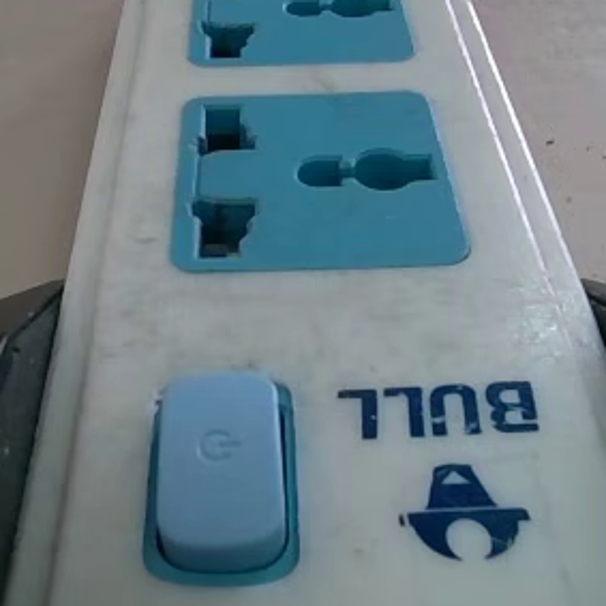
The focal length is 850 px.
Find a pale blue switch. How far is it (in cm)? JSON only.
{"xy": [219, 446], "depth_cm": 7.3}
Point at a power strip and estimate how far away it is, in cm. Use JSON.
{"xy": [343, 495], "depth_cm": 7.3}
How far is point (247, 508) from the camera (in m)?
0.069
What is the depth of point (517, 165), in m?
0.104
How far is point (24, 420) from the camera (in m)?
0.077
